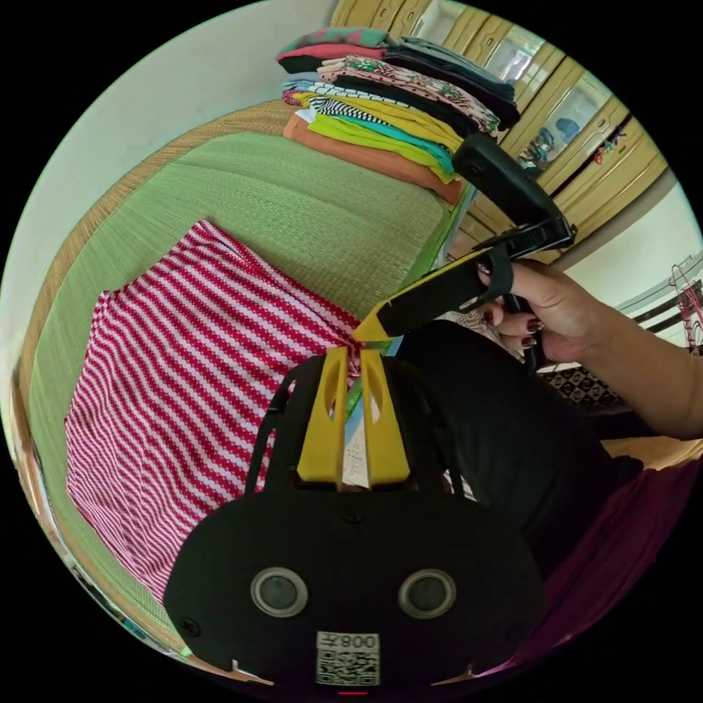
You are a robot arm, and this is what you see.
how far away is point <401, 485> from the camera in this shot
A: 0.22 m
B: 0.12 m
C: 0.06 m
C
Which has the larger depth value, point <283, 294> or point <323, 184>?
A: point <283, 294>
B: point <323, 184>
B
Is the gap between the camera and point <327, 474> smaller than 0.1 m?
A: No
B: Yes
B
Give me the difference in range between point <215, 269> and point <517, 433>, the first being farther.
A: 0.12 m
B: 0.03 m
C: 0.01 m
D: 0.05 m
D
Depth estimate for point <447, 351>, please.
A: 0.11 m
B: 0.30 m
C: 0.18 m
B
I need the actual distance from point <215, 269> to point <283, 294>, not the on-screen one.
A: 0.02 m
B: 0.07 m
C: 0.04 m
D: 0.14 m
D
